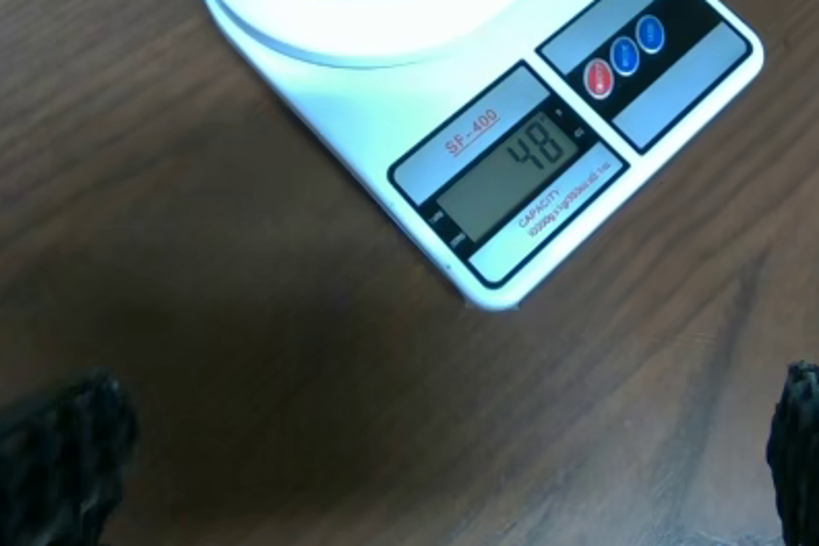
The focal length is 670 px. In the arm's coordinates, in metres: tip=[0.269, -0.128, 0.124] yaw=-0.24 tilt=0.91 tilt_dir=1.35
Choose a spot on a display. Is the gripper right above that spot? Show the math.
Display: pixel (513, 158)
Where the gripper would land: (464, 464)
Offset right in the picture ~ 0.017 m
Offset up in the picture ~ 0.098 m
Picture right, in the arm's axes = (cos(yaw), sin(yaw)) = (cos(-0.24), sin(-0.24)) = (0.971, -0.238)
Picture up, in the arm's axes = (-sin(yaw), cos(yaw)) = (0.238, 0.971)
Move = offset right * picture right + offset up * picture up = 0.017 * (0.971, -0.238) + 0.098 * (0.238, 0.971) = (0.040, 0.091) m
Goal = tip + move = (0.269, -0.128) + (0.040, 0.091) = (0.309, -0.037) m
Length of the move = sqrt(0.040**2 + 0.091**2) = 0.099 m
Lined up (within 0.02 m)? 0.099 >= 0.02, so no
